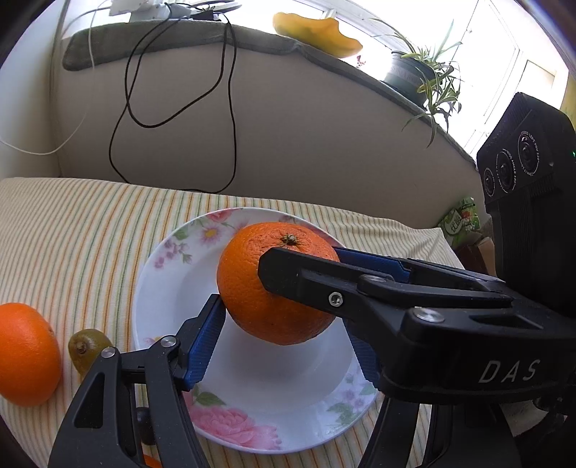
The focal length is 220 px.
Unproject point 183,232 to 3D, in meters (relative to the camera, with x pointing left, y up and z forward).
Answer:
(0.072, 0.005, 0.146)

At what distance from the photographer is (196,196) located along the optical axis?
0.22 m

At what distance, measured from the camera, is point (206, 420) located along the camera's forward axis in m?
0.08

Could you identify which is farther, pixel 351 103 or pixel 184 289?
pixel 351 103

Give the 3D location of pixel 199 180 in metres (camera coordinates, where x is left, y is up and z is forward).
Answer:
(0.171, 0.120, 0.416)

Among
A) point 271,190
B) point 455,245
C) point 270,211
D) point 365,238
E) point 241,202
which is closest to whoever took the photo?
point 270,211

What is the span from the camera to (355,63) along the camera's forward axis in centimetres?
76.4

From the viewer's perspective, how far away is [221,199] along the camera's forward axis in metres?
0.23

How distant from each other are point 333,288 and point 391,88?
1.478 feet

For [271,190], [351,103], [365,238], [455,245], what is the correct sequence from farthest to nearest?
1. [455,245]
2. [271,190]
3. [351,103]
4. [365,238]

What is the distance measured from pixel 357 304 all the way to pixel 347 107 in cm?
40.4

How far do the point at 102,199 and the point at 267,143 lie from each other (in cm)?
30.4

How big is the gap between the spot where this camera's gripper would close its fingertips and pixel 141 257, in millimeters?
119

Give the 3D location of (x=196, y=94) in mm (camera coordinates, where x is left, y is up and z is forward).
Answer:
(142, 235, 284)

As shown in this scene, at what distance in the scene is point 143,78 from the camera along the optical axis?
22.9 cm

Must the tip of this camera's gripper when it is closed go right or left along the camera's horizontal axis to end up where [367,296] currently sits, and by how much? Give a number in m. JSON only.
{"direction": "right", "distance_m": 0.024}

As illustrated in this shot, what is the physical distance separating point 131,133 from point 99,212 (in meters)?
0.24

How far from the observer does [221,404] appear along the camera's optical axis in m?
0.09

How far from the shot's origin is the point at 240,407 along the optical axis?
97 millimetres

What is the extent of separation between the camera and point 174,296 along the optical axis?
127 millimetres

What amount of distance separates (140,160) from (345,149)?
1.361 feet

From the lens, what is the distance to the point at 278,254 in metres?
0.09

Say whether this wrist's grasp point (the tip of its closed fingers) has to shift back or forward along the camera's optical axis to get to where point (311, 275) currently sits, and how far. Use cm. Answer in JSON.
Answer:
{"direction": "back", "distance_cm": 5.4}

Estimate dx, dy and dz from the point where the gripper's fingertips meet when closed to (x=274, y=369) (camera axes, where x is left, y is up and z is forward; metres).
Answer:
(0.006, -0.053, 0.000)

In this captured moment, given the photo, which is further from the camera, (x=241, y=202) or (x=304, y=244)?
(x=241, y=202)

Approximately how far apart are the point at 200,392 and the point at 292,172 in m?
0.43

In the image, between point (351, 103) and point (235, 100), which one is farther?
point (351, 103)
